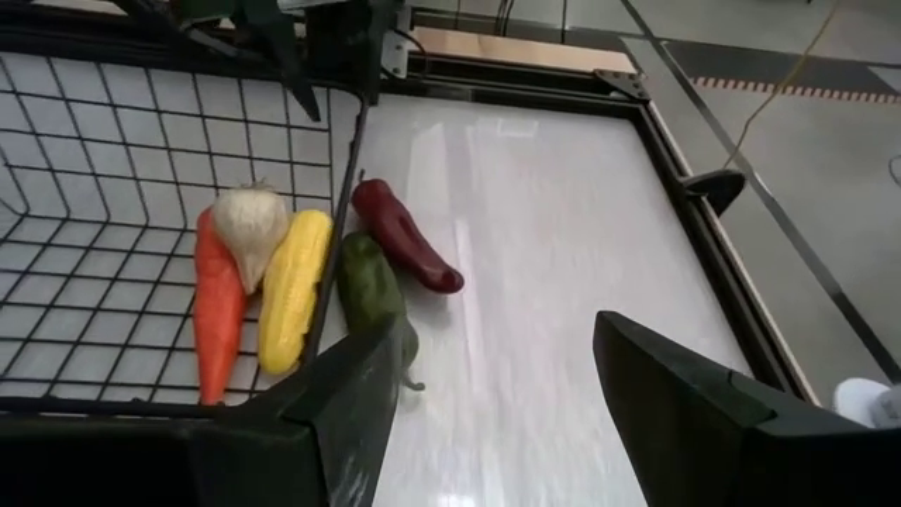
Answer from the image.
Query: What's the horizontal offset of the carrot from the tool tip in this view? Round it. Tell me briefly.
Result: It comes to 16 centimeters to the left.
Query: Along the direction of approach, how far does the yellow corn lie ahead of the tips? Round it. Tell me briefly.
Result: Still 18 centimeters.
Query: How far sideways must you move the gripper to be aligned with the yellow corn? Round it. Tell me briefly.
Result: Roughly 12 centimeters to the left for the yellow corn.
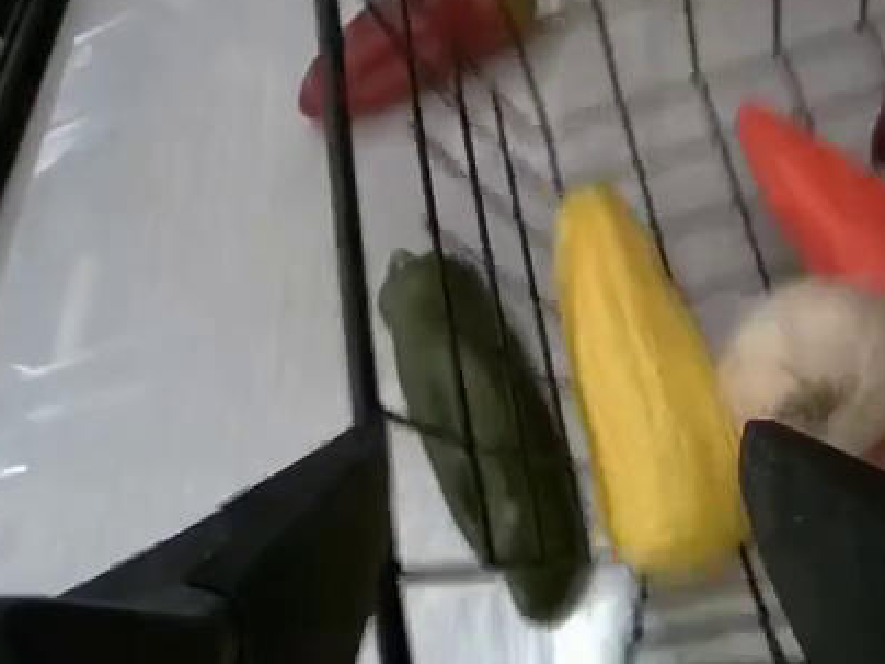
Query: What's the horizontal offset of the garlic from the tool tip in this view? Round it. Tell me briefly.
Result: It comes to 6 centimeters to the right.
Query: Along the direction of approach, how far does the garlic lie ahead of the tips? Round it. Tell me briefly.
Result: Still 6 centimeters.
